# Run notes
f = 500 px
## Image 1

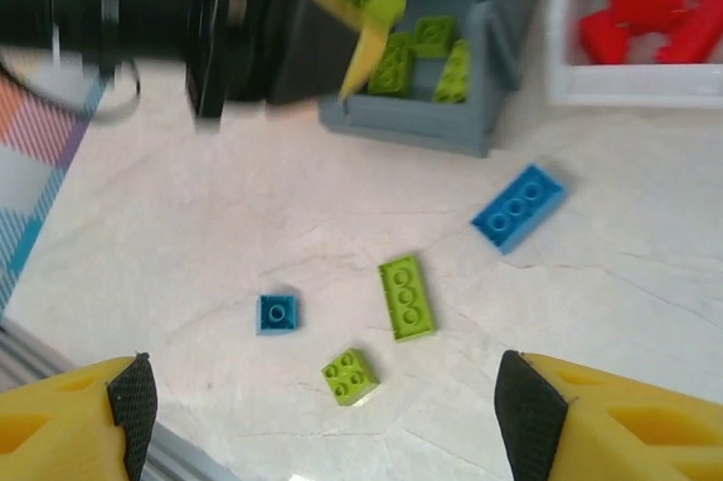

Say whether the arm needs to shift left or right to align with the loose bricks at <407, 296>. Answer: The answer is right.
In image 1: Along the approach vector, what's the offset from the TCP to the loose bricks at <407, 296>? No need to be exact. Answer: Estimated 25 centimeters.
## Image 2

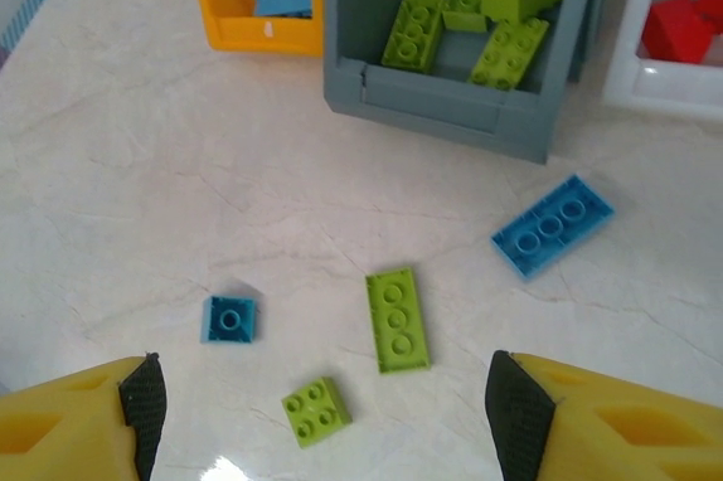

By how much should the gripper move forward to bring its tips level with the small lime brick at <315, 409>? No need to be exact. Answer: The small lime brick at <315, 409>: 15 centimeters.
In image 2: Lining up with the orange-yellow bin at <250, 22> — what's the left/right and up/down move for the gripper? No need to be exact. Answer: Adjust 6 centimeters left and 2 centimeters up.
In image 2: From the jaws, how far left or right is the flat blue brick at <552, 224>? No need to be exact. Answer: Something like 14 centimeters right.
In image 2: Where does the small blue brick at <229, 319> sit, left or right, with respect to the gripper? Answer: Left, I think.
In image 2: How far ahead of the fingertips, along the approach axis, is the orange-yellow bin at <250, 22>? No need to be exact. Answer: Roughly 36 centimeters ahead of the tips.
